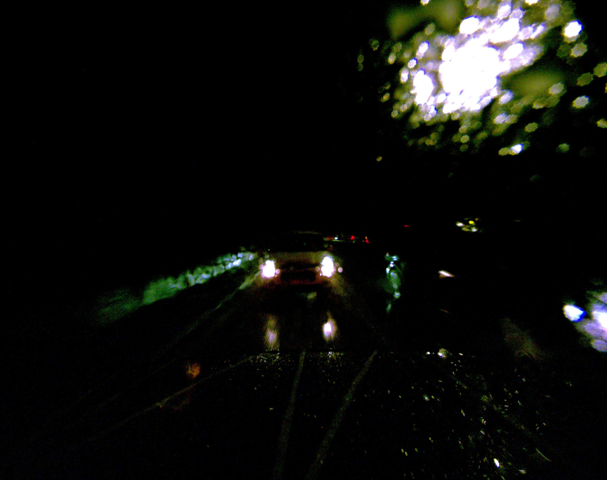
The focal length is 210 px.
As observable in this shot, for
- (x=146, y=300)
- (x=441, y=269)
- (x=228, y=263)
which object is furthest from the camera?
(x=228, y=263)

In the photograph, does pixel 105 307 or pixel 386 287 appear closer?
pixel 105 307

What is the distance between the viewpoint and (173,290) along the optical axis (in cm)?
490

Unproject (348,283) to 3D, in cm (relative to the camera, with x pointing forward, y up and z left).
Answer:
(744, -143, -152)

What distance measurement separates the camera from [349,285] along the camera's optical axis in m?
7.26

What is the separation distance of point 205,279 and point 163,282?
182 cm

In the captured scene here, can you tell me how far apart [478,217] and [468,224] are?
76700mm

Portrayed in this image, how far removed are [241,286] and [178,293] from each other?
2221 millimetres

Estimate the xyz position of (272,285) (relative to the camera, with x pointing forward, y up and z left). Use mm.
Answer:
(5009, -1005, 755)

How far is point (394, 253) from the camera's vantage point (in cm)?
522

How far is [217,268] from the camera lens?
7.60m

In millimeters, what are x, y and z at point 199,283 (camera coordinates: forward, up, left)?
(6087, -1161, 3005)

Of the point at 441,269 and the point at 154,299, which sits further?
the point at 154,299

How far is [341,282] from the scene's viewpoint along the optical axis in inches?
304

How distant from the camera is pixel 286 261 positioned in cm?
535

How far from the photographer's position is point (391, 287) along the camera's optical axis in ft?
17.7

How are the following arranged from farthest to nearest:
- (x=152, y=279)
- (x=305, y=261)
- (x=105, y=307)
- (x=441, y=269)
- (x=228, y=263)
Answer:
(x=228, y=263)
(x=305, y=261)
(x=152, y=279)
(x=105, y=307)
(x=441, y=269)

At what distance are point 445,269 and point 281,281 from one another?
129 inches

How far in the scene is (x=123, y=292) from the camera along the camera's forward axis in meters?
3.64

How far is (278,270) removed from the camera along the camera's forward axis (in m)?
5.08

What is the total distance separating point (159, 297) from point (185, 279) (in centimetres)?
95

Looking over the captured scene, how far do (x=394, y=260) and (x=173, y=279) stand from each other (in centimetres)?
516

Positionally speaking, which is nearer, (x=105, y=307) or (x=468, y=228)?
(x=105, y=307)
